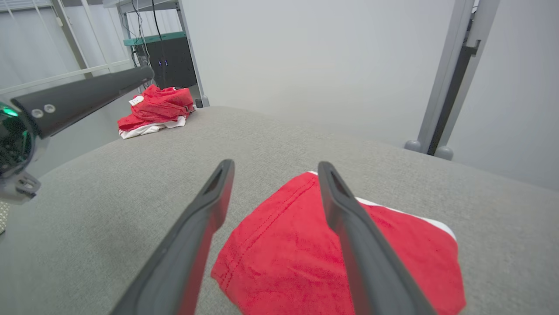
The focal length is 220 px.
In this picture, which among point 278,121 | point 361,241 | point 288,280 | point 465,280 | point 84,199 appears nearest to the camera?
point 361,241

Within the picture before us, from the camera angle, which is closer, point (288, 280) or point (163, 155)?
point (288, 280)

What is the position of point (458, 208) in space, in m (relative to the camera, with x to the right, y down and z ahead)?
(0.202, 0.061, 0.231)

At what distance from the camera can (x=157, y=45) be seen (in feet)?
6.004

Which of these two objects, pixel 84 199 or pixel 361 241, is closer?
pixel 361 241

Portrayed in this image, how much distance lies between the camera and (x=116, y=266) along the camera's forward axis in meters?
0.211

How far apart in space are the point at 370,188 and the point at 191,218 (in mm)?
244

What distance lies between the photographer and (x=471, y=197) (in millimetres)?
245

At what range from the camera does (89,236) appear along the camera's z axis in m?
0.247

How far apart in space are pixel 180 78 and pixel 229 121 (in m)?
1.912

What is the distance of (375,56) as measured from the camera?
0.563 metres

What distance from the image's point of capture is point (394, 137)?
63.1cm

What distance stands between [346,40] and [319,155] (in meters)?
0.424

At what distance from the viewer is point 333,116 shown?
0.726 metres

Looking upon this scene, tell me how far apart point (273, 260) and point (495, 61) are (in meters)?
0.609

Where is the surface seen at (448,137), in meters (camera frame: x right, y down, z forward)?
(0.451, -0.045, 0.550)

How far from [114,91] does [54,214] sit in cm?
28.9

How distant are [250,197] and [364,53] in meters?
0.527

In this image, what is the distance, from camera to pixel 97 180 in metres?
0.338

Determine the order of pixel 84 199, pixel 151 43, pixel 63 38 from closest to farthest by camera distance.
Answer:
pixel 84 199, pixel 151 43, pixel 63 38

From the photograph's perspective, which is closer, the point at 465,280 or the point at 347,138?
the point at 465,280

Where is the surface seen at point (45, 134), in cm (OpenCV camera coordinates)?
(-13.1, -1.1, 11.2)

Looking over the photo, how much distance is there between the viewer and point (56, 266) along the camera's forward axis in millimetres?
220
